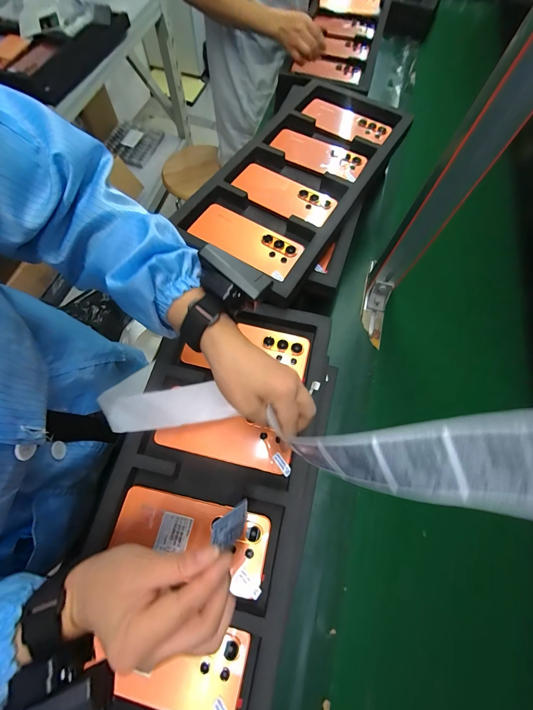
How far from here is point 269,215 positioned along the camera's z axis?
1.519 ft

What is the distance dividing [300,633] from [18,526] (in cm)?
36.5

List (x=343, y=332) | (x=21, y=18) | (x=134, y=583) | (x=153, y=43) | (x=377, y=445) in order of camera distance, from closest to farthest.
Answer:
(x=377, y=445) < (x=134, y=583) < (x=343, y=332) < (x=21, y=18) < (x=153, y=43)

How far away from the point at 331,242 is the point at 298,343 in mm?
192

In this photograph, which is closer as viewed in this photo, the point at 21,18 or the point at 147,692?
the point at 147,692

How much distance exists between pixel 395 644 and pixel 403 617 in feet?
0.11

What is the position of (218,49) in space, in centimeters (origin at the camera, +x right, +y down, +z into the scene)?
(-12.7, -81.1, 76.5)

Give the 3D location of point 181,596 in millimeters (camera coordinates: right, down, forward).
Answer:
(-55, 156, 186)

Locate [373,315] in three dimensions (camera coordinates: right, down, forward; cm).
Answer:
(20.7, -7.7, 55.9)

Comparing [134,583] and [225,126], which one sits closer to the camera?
[134,583]

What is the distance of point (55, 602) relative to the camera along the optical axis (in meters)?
0.20

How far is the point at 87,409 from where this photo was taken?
36.2cm

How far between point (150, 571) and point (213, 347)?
16.9 cm

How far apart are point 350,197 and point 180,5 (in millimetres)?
1864

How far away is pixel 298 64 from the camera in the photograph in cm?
67.6

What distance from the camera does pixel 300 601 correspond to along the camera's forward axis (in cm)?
38.8

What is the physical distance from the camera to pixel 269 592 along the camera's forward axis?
298 millimetres

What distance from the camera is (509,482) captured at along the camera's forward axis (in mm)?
141

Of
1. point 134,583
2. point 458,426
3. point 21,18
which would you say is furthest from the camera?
point 21,18

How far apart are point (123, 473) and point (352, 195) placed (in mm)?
535

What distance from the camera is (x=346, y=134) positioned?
1.854 ft

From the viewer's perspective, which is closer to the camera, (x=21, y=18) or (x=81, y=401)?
(x=81, y=401)

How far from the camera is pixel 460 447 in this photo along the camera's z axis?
0.15 metres
